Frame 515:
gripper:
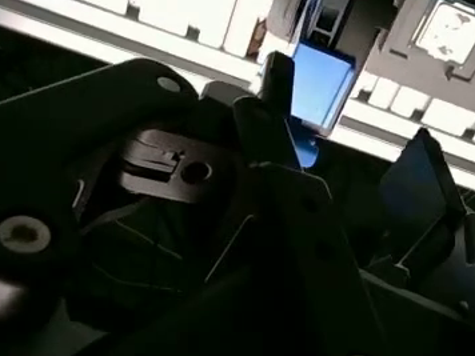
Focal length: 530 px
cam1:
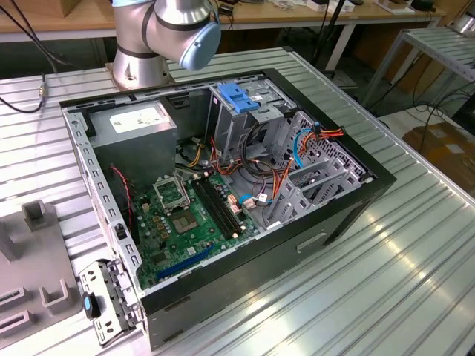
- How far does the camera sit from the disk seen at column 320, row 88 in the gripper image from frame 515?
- Somewhere near 177mm.
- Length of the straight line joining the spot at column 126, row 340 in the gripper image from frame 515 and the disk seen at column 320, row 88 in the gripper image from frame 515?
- Just about 128mm.
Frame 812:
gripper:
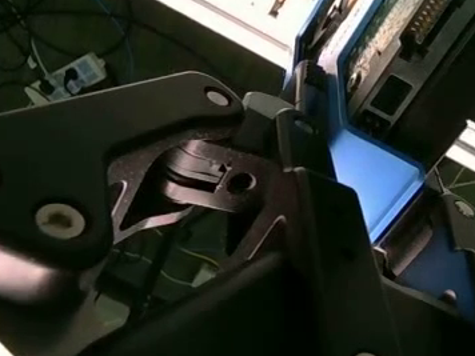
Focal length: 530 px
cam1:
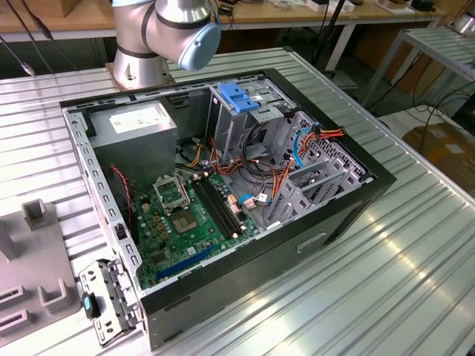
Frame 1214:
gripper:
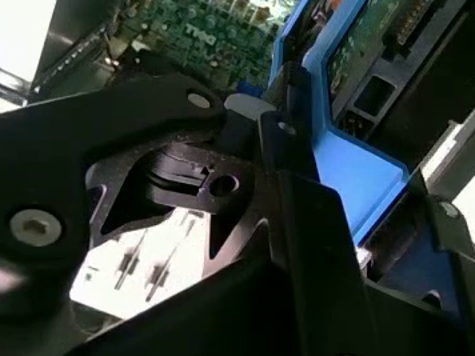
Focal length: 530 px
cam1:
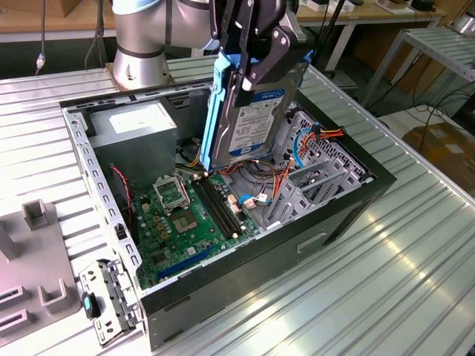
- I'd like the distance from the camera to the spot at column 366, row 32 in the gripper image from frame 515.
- Estimated at 168mm.
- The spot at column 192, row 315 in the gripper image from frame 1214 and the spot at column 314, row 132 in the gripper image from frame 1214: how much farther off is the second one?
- The spot at column 314, row 132 in the gripper image from frame 1214 sits 56mm further back.
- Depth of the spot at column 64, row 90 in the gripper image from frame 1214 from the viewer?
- Somewhere near 366mm.
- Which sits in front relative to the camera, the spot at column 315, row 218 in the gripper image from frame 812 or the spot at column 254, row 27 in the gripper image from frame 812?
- Pretty sure it's the spot at column 315, row 218 in the gripper image from frame 812.
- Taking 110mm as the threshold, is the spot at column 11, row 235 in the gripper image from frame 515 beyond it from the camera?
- No.
